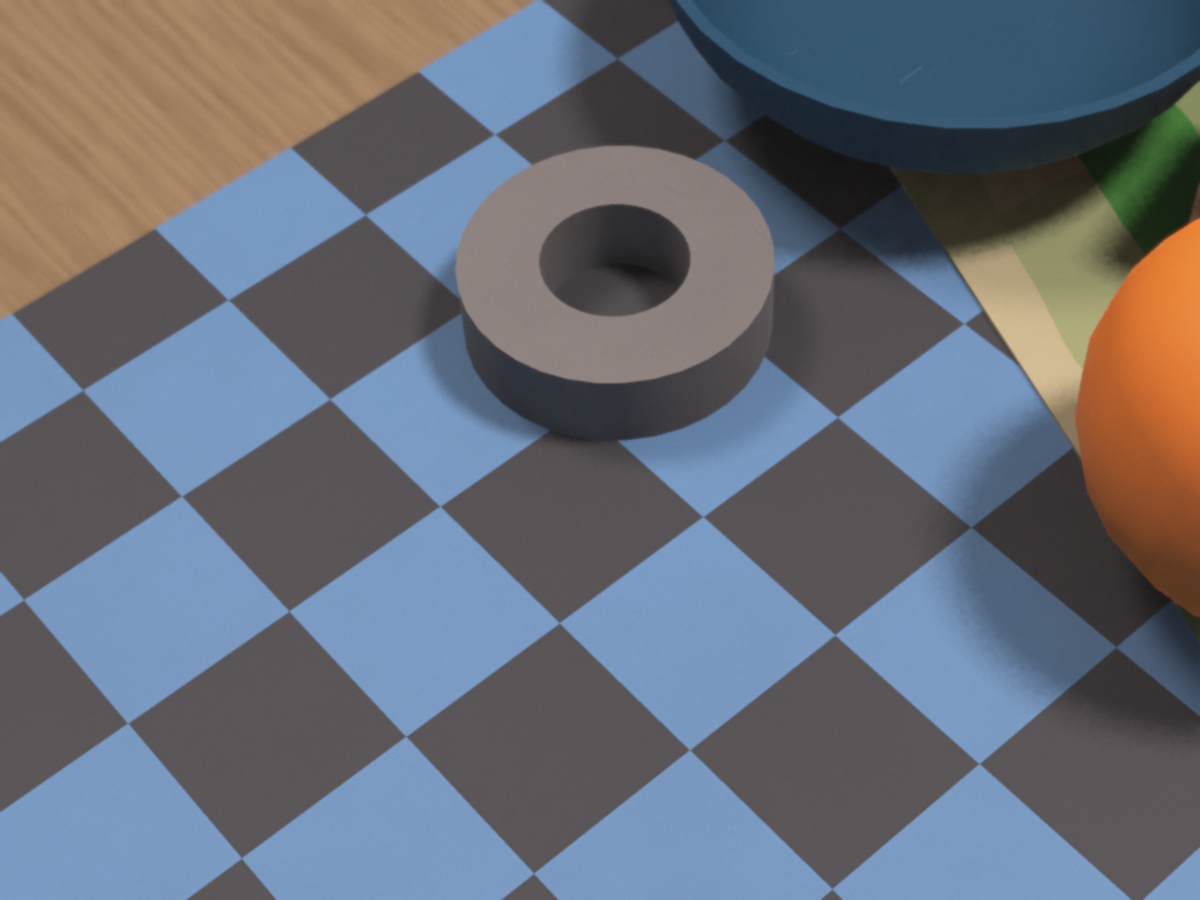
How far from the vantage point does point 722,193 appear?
465mm

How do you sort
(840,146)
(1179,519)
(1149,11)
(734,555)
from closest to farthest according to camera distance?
(1179,519) < (734,555) < (840,146) < (1149,11)

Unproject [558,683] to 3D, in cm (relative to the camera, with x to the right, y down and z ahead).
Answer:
(-0.8, 4.5, 41.5)

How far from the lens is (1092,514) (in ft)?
1.423

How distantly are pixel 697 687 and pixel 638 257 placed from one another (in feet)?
0.358

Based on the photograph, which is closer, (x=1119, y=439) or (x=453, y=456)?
(x=1119, y=439)

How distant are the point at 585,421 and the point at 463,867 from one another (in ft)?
0.329

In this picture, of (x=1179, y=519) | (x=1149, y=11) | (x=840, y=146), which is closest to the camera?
(x=1179, y=519)

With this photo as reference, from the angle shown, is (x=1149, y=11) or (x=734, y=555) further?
(x=1149, y=11)

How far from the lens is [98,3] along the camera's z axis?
75.65 inches

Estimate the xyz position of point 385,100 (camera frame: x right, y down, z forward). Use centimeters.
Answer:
(-5.1, -8.3, 51.4)

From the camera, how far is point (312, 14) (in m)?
1.902

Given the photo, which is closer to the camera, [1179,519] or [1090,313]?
[1179,519]

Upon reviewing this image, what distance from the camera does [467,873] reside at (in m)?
0.391

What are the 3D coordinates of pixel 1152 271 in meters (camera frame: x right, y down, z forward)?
(0.099, -0.032, 0.388)

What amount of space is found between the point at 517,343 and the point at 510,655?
66 millimetres

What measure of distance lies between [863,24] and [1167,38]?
0.232 ft

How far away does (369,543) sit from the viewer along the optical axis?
0.436 meters

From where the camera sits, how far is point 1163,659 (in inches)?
16.25

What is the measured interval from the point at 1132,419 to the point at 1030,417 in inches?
2.82

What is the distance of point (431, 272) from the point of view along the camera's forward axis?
48.0 cm

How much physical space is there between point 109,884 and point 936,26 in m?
0.276

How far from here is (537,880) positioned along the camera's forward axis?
0.390m
